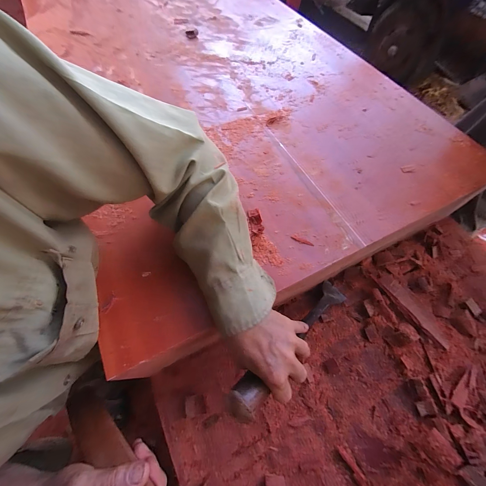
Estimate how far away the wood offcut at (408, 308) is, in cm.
46.8
